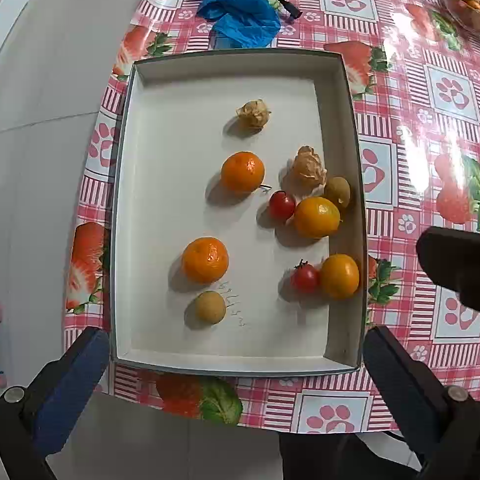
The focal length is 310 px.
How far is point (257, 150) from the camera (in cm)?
26.6
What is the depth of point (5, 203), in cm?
90.4
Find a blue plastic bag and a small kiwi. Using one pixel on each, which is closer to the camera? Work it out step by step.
Blue plastic bag: at (240, 15), depth ≈ 27.5 cm
Small kiwi: at (337, 191), depth ≈ 23.5 cm
Comparison: 23.5 < 27.5
Closer: small kiwi
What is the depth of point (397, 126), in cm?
25.8
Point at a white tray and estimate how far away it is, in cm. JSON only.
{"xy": [169, 143], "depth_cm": 27.5}
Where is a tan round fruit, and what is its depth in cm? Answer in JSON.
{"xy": [209, 307], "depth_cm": 23.7}
